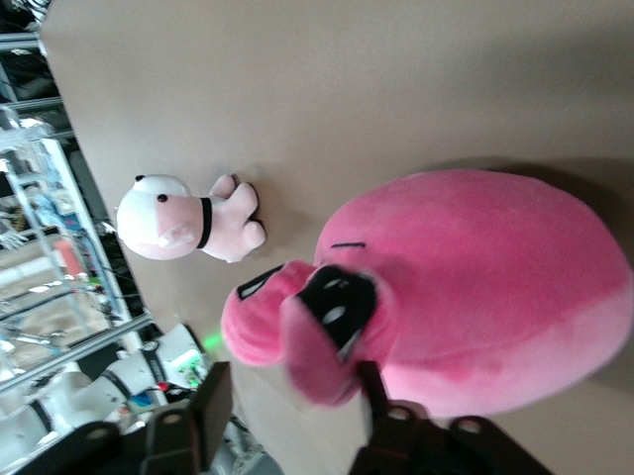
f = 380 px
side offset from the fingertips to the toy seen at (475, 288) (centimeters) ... right by 8
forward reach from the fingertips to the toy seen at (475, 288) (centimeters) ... 1
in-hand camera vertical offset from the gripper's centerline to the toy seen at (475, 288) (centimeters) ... up by 4
